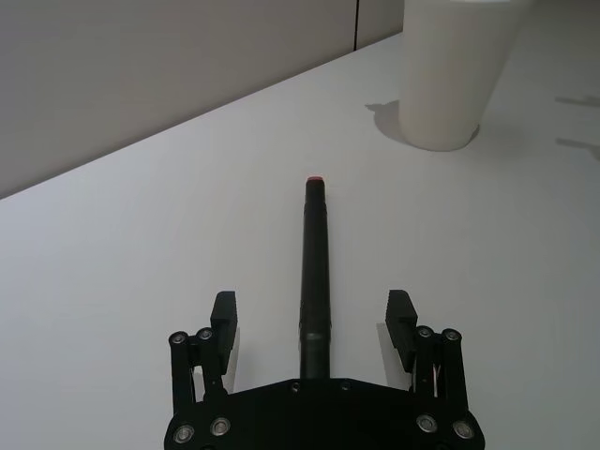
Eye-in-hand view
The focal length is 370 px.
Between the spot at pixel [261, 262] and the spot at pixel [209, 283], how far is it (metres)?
around 0.033 metres
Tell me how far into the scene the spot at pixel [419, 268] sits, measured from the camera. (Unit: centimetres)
around 21.9 centimetres
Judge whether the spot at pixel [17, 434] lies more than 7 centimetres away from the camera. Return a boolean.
true
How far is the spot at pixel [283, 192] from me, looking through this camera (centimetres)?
around 27.5 centimetres
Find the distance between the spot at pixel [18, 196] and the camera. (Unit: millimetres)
around 283 millimetres
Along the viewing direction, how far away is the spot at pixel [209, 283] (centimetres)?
around 21.7 centimetres
